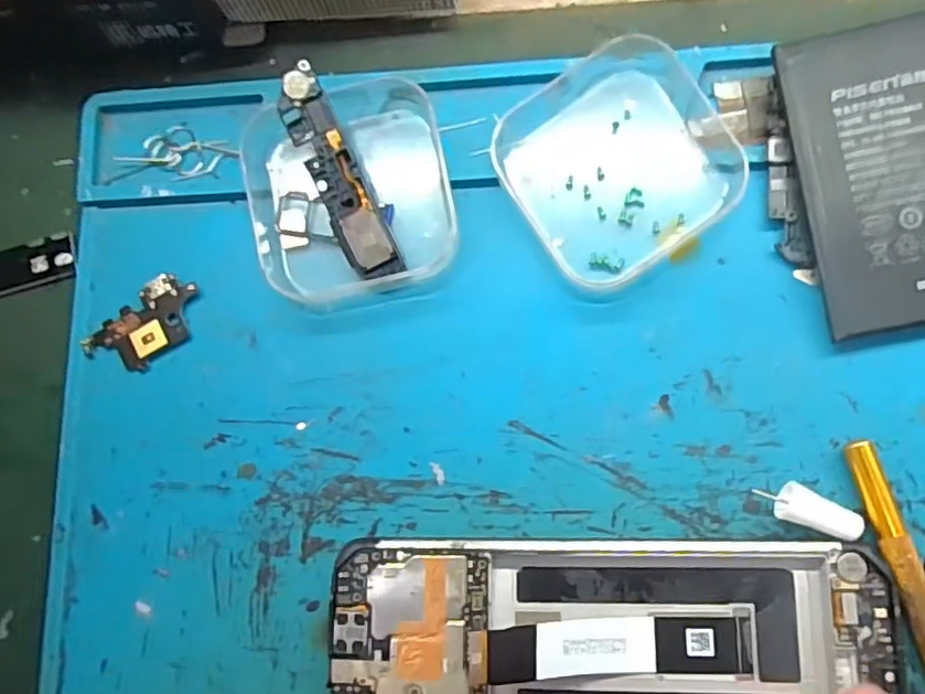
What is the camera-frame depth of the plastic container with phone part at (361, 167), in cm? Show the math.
Edge pixels: (304, 60), (304, 305)
Real span across the line of sight ≈ 7.6 cm
Span in pixels = 305 − 60 = 245 px
Focal length ≈ 660 px
Distance = focal length × real span / span in pixels = 660 × 7.6 / 245 = 20.5 cm
